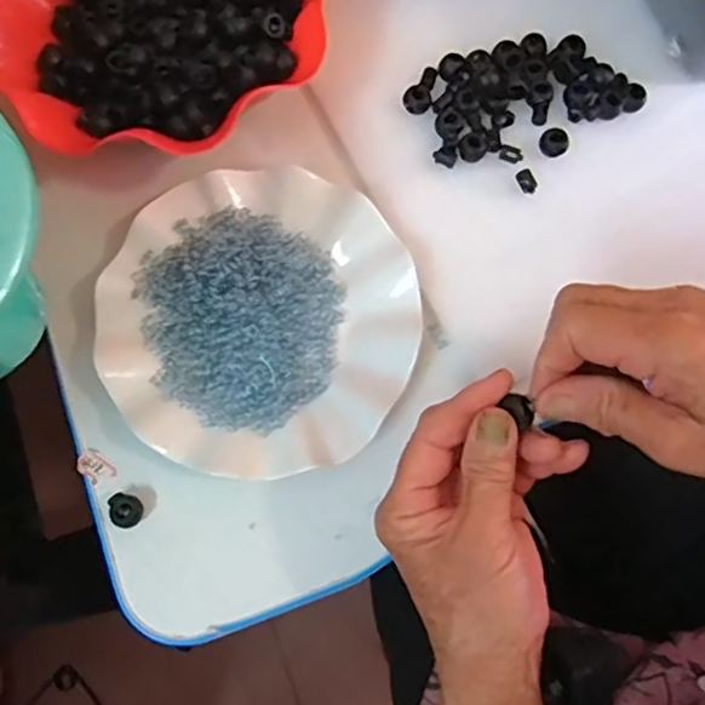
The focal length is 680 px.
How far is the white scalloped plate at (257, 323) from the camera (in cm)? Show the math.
Edge pixels: (95, 323), (421, 323)
True size ~ 19.1 cm
Apparent size = 421 - 95 = 326 px
Distance = focal length * true size / apparent size = 680 * 19.1 / 326 = 39.8 cm
